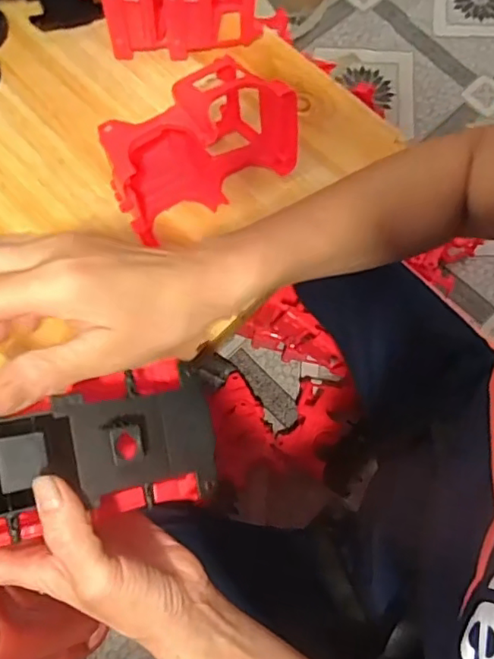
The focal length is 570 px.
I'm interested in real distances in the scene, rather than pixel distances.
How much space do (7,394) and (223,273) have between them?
11.7cm

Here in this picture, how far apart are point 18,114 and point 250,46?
0.732ft

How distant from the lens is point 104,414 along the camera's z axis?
11.44 inches

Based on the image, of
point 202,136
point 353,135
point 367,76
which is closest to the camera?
point 202,136

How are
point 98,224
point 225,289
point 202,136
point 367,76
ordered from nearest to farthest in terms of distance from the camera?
point 225,289, point 202,136, point 98,224, point 367,76

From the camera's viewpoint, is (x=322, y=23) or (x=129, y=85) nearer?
(x=129, y=85)

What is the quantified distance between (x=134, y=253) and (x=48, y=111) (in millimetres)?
326

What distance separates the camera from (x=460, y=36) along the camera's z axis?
4.433 feet

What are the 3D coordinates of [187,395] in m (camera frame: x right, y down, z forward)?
(-0.033, 0.037, 0.314)

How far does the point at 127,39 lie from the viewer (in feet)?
1.77

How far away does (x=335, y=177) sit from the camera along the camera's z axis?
53.1 centimetres

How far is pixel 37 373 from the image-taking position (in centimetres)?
25.1

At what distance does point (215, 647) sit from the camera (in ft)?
0.98

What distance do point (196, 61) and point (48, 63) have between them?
13.7 cm

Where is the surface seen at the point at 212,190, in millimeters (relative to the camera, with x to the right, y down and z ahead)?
(-30, -118, 507)

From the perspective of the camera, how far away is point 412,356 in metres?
0.59

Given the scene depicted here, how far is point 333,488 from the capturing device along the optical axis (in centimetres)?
91.8

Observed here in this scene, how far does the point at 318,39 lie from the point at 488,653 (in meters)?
1.30

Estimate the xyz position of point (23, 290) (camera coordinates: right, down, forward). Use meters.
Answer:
(-0.099, -0.016, 0.253)

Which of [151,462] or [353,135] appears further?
[353,135]

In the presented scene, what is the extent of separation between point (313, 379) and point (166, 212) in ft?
1.92

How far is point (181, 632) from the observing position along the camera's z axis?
0.947ft
